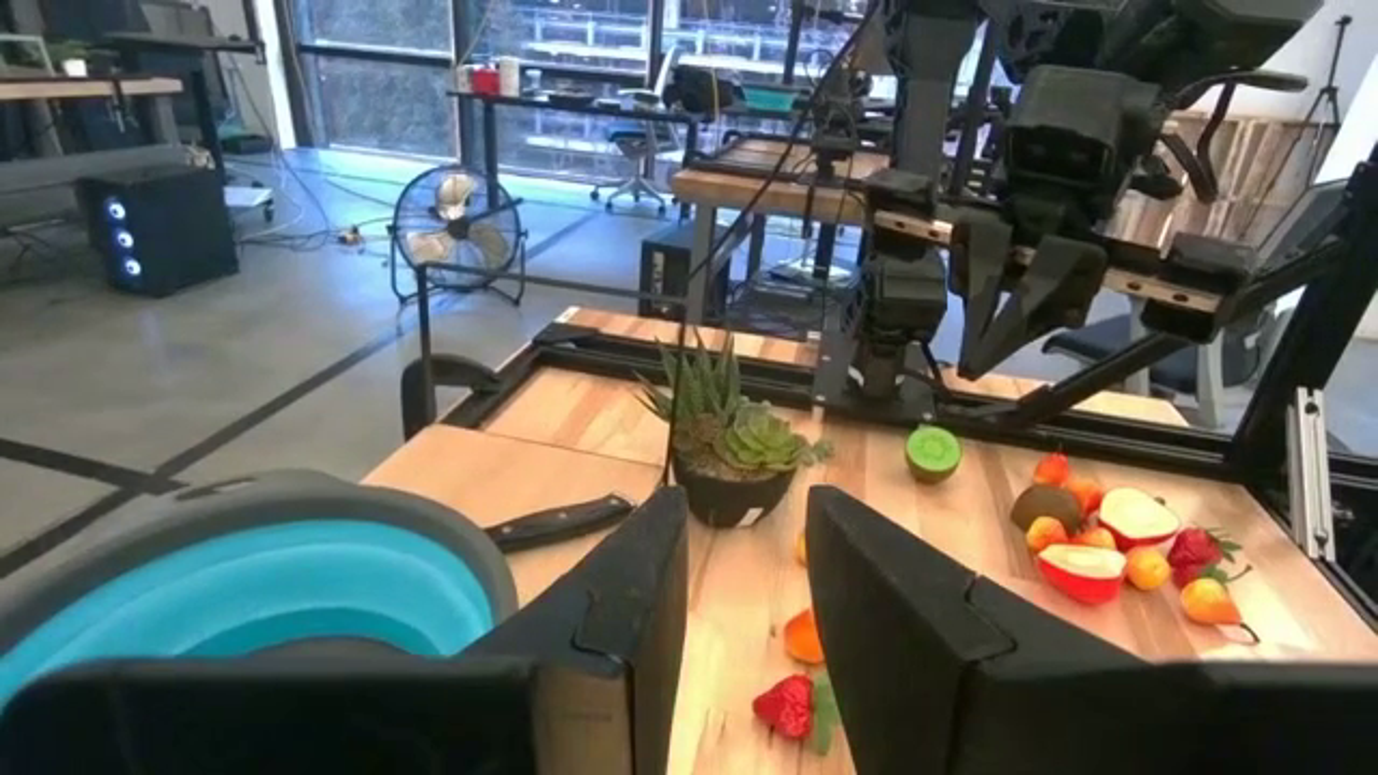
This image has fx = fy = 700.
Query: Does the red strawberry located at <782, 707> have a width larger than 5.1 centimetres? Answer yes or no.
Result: No.
